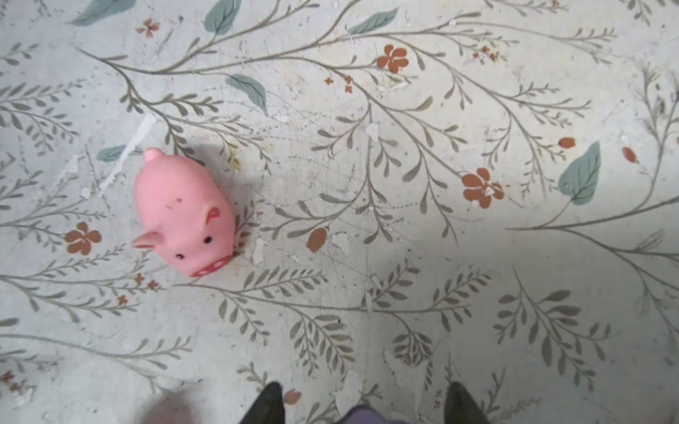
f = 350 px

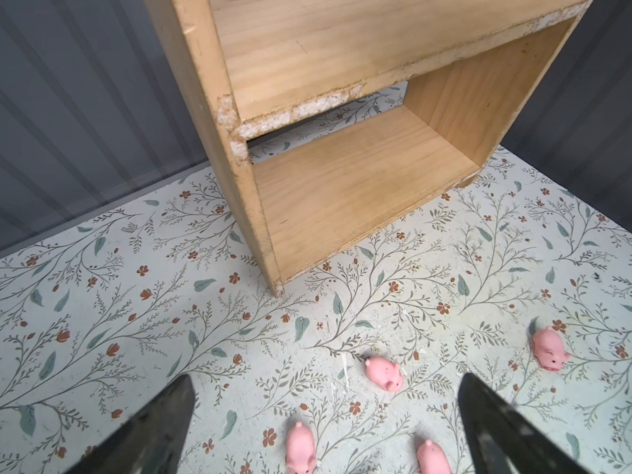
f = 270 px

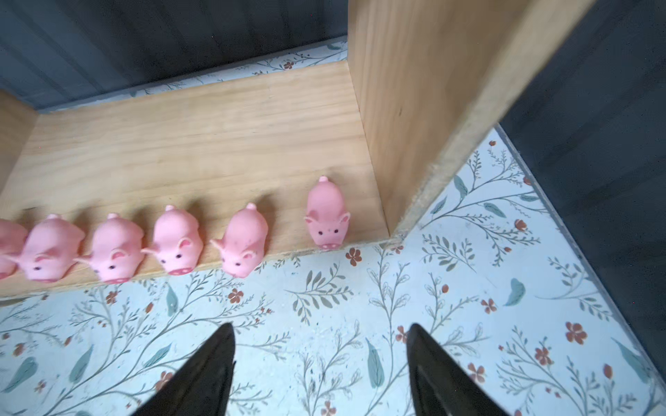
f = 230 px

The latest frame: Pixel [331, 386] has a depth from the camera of 20.4cm.
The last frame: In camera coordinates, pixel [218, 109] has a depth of 25.5cm.
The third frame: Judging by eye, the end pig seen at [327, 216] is 16.7cm from the camera.
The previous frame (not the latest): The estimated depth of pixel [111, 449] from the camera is 6.5cm.
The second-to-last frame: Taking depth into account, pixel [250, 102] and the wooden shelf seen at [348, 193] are 25.9cm apart.
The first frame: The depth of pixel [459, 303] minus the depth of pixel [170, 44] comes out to -3.1cm.
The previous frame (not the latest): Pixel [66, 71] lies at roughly 36.7cm from the camera.
